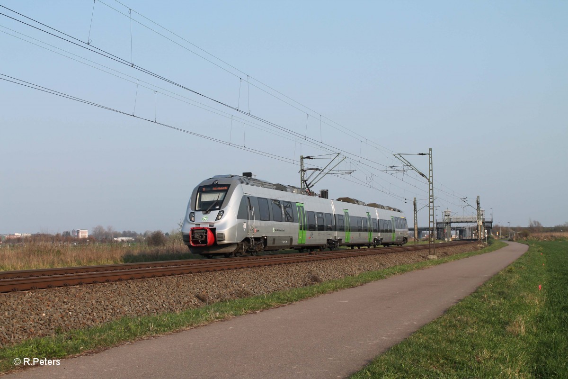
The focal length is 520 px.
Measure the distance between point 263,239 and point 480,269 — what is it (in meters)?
10.3

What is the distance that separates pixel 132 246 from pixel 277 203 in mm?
10314

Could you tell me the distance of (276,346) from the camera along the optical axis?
7531 millimetres

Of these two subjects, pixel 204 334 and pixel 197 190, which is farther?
pixel 197 190

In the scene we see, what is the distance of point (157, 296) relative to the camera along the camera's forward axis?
1222 centimetres

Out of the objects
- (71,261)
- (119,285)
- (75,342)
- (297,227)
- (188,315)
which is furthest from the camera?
(297,227)

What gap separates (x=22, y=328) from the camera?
8.80 meters

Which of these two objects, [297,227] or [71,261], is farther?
[297,227]

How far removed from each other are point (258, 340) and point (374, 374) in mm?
2498

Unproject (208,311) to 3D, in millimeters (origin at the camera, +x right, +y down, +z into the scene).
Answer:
(-1539, 2490, 10602)

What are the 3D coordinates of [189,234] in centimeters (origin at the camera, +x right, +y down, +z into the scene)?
(-426, 204, 2334)

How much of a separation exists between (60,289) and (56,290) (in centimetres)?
9

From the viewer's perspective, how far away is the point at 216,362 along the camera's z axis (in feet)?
21.7

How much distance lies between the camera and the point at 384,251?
3334cm

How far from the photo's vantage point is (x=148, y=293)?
483 inches

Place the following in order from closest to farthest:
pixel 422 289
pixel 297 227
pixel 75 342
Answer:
pixel 75 342 → pixel 422 289 → pixel 297 227

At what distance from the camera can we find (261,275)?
17219 millimetres

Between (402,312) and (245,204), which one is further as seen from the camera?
(245,204)

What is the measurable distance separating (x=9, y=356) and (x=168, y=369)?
7.47ft

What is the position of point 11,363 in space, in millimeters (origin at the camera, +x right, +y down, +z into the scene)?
(-3415, 2171, 6469)

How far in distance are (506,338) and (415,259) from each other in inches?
972

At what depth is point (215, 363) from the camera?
6539 mm

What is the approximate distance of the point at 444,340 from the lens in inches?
303
